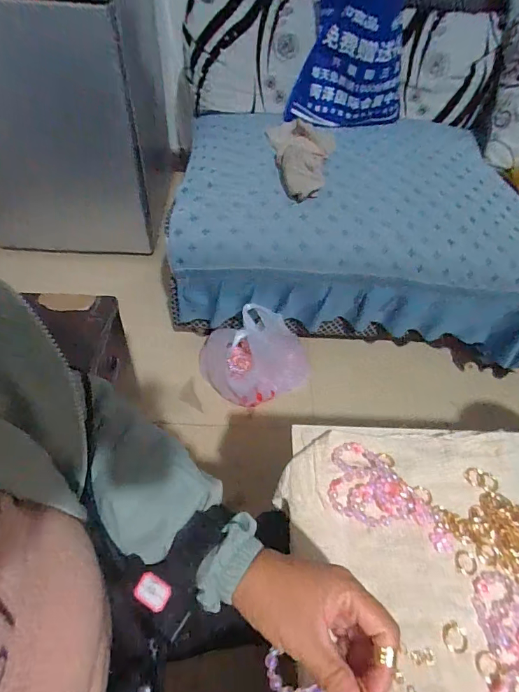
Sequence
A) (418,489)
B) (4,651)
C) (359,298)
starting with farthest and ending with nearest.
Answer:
(359,298) > (418,489) > (4,651)

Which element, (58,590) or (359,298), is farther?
(359,298)

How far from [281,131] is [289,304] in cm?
45.3

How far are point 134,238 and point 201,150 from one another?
0.505 m

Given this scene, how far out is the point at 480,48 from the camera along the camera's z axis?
1.083 meters

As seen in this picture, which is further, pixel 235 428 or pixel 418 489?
pixel 235 428

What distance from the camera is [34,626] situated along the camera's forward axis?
220 millimetres

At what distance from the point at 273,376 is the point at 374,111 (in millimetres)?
763

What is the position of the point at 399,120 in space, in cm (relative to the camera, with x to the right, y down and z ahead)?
(38.9, -62.5, 110.1)

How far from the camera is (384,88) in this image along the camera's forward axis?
3.317 feet

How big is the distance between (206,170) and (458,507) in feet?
2.910

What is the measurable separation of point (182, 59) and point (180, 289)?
2.405ft

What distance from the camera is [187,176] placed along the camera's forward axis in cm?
99.3

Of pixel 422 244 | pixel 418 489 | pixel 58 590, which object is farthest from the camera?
pixel 422 244

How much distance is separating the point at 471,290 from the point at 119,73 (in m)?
1.185

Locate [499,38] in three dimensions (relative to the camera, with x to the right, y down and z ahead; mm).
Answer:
(662, -849, 1097)

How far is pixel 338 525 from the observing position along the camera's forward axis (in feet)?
1.423

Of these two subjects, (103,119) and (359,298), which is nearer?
(359,298)

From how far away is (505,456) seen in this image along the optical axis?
1.619 ft

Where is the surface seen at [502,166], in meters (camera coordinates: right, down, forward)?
(0.692, -0.513, 1.131)

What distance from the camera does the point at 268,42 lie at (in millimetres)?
1106

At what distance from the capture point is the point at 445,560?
42.0 centimetres

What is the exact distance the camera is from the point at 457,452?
19.25 inches
